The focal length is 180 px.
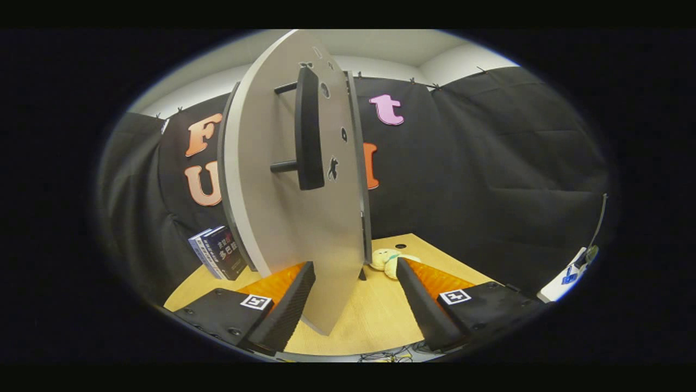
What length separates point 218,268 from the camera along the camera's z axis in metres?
0.509

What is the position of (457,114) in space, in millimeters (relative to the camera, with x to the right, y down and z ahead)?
(744, -695, 941)

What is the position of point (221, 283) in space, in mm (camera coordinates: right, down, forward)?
(-582, 426, 512)

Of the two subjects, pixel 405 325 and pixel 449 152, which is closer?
pixel 405 325

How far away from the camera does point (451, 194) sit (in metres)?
1.122

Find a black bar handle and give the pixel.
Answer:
[308, 131]

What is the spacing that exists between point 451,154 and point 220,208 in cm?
153.2

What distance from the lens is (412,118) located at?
1.028 meters

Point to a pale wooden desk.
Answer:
(375, 320)

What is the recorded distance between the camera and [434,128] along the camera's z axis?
105.4 cm

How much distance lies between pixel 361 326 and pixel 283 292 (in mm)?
476

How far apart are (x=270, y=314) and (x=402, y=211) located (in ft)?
3.659

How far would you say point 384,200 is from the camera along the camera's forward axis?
108.5 centimetres

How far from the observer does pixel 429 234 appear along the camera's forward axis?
1.170 metres

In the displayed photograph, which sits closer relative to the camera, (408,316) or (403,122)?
(408,316)

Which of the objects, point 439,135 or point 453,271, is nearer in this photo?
point 453,271

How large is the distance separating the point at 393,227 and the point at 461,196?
0.547 m

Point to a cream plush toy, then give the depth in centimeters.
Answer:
(387, 260), 70.6 centimeters

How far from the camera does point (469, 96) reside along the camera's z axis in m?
0.793

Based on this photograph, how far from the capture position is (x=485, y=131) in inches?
31.00
